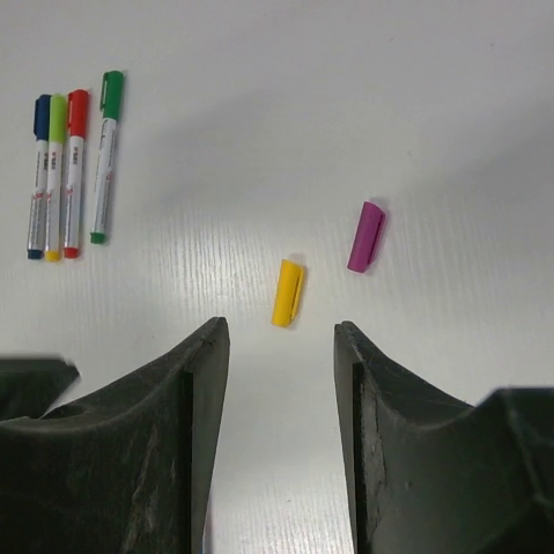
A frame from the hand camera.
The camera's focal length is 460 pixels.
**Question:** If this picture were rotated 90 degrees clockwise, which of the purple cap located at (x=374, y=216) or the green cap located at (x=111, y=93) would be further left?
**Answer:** The purple cap

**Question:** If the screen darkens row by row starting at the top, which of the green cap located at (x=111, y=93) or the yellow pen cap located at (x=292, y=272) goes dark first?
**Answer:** The green cap

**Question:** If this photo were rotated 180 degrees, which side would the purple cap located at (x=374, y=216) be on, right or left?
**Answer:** Left

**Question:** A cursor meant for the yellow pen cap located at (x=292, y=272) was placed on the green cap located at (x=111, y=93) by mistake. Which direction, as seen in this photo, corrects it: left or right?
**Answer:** Right

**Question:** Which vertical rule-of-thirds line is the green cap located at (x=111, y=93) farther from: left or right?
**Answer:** Right

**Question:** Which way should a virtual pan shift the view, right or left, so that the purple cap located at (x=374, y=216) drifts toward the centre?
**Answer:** Right

